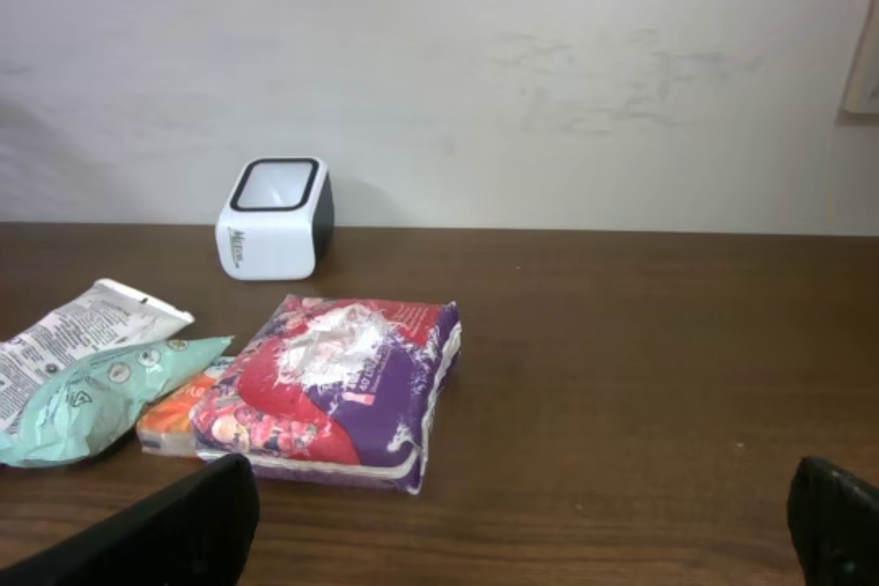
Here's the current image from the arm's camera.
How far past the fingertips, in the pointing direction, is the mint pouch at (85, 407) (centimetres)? 16.1
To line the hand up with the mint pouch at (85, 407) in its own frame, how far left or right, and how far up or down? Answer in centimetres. left: 23.8 and down: 10.7
